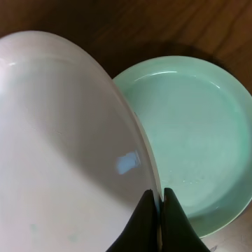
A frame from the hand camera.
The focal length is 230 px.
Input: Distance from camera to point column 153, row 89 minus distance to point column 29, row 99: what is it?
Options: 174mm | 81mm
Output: 81mm
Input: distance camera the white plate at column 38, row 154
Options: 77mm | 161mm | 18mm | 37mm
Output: 161mm
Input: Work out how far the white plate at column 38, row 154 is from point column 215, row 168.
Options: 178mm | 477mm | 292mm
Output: 178mm
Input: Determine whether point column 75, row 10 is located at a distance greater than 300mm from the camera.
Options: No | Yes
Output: No
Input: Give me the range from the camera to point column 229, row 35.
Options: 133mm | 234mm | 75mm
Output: 234mm
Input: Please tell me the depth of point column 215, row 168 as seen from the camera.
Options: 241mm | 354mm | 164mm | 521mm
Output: 241mm
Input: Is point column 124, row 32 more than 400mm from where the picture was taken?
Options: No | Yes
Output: No
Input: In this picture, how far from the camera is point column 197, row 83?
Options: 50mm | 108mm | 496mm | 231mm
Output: 231mm
